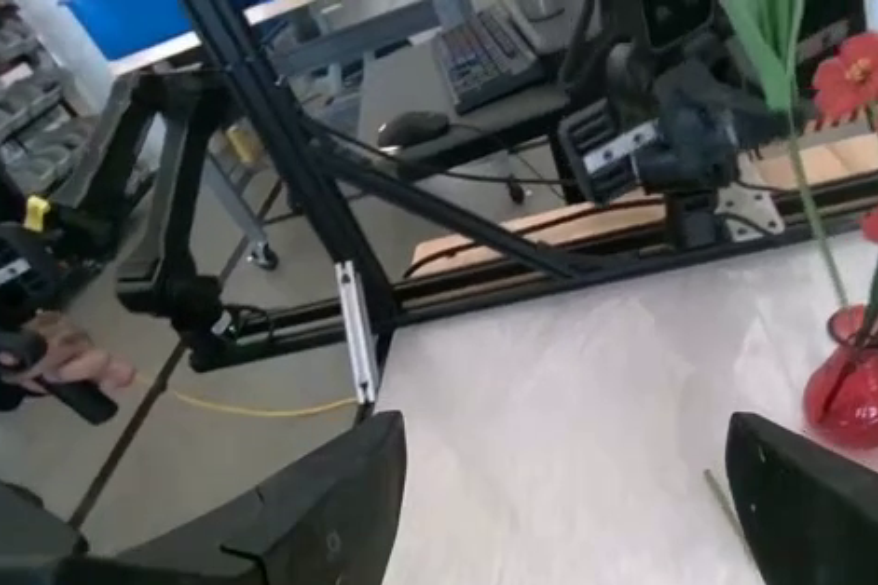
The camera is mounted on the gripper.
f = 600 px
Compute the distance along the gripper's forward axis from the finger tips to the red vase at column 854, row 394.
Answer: roughly 0.283 metres
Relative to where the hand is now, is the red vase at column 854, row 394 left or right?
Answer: right
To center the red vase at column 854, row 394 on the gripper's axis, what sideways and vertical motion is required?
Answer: right 0.228 metres / down 0.128 metres
